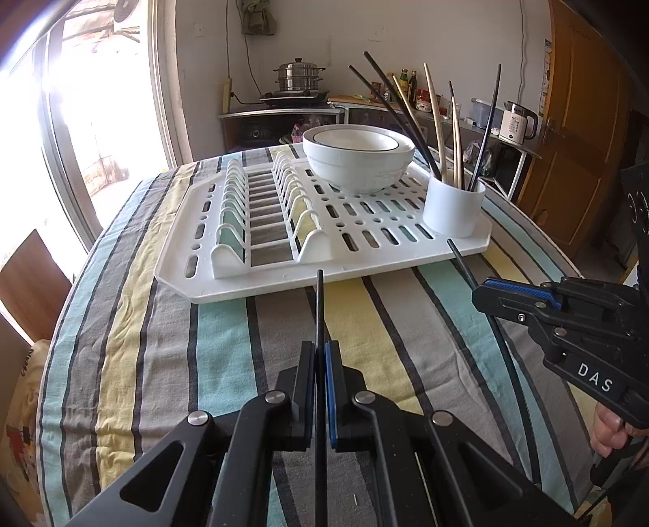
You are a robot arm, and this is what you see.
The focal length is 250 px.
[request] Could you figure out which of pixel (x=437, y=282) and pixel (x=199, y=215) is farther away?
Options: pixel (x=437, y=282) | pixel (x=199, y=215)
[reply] pixel (x=199, y=215)
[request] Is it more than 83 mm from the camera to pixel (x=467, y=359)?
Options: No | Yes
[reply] Yes
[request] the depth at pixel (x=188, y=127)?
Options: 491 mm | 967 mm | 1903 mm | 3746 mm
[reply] 967 mm
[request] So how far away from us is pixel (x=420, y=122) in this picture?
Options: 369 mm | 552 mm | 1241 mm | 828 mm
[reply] 1241 mm
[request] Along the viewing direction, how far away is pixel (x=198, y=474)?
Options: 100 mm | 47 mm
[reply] 47 mm
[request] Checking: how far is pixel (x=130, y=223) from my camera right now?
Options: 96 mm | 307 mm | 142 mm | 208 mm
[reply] 307 mm
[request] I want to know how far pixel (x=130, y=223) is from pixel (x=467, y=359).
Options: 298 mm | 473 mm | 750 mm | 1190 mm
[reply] 473 mm
